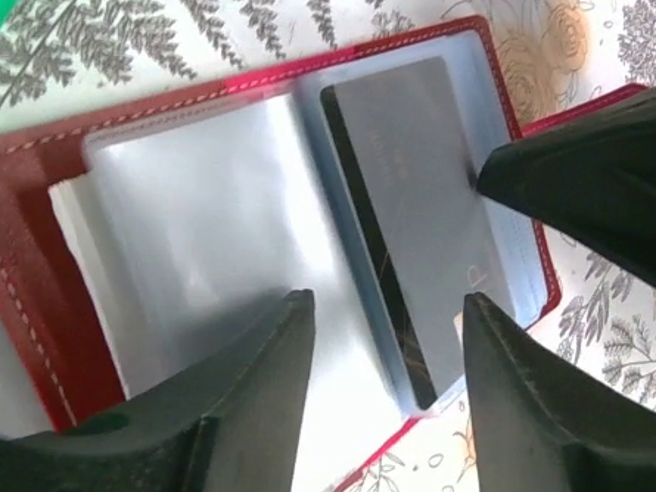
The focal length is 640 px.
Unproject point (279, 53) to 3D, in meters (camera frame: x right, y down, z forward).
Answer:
(-0.012, -0.048, 0.159)

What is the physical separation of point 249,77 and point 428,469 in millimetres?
121

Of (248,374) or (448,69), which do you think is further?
(448,69)

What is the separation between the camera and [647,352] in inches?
10.53

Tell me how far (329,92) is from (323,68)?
13 mm

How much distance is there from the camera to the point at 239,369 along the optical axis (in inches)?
3.76

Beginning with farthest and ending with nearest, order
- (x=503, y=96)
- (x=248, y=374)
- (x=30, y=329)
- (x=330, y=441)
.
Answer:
(x=503, y=96), (x=330, y=441), (x=30, y=329), (x=248, y=374)

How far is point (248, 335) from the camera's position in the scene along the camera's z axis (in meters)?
0.113

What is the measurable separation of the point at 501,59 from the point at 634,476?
19.0 cm

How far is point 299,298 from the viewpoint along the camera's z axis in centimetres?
13.7

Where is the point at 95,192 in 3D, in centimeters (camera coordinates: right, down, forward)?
(-4.4, -1.1, 12.7)

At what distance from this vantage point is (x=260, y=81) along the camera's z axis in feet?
0.496

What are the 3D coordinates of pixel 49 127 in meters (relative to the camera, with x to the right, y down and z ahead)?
(-0.053, -0.023, 0.126)

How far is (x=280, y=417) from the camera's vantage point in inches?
4.29

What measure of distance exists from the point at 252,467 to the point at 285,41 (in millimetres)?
108

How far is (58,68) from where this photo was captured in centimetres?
12.8

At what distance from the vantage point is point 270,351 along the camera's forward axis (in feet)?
0.340

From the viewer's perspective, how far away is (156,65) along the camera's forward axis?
0.460ft

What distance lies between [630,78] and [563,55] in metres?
0.053

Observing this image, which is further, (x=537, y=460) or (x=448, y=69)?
(x=448, y=69)

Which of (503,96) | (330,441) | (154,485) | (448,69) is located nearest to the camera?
(154,485)

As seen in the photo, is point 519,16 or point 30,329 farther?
point 519,16
